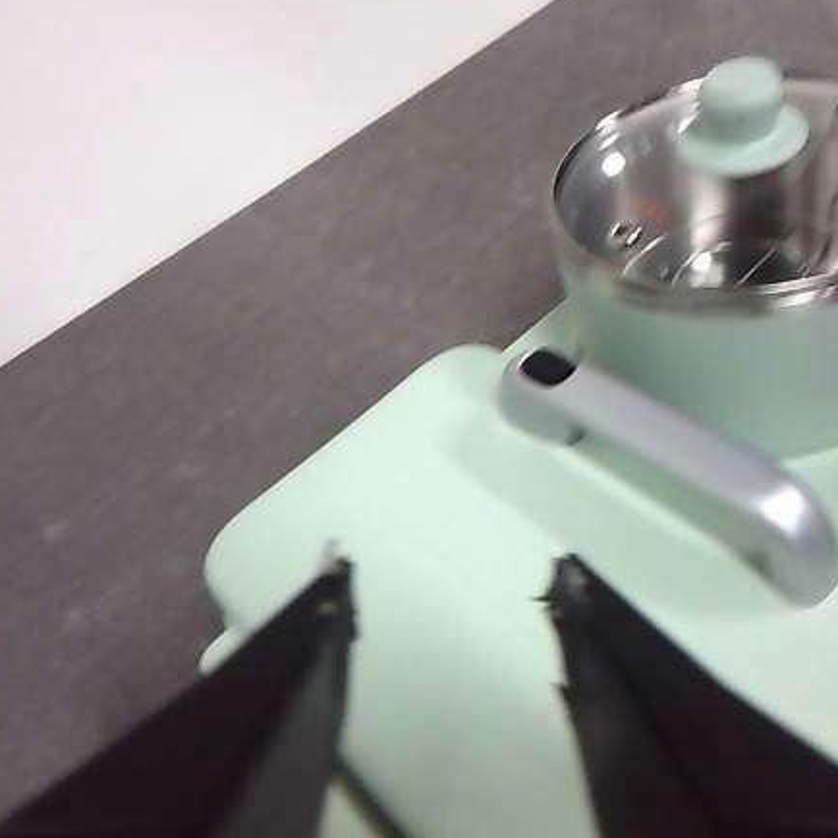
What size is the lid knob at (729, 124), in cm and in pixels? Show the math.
Physical size: about 4.3 cm
Endpoints: (680, 149), (783, 98)
Size in the image = sqrt((783 - 680)^2 + (149 - 98)^2) = 115 px
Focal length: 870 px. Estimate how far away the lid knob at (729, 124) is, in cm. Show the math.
Depth = focal length * physical size / size in the image = 870 * 4.3 / 115 = 32.5 cm
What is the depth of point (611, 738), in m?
0.091
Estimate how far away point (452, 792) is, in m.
0.271
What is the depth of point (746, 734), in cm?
7.7
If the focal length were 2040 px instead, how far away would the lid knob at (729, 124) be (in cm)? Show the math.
Depth = focal length * physical size / size in the image = 2040 * 4.3 / 115 = 76.3 cm
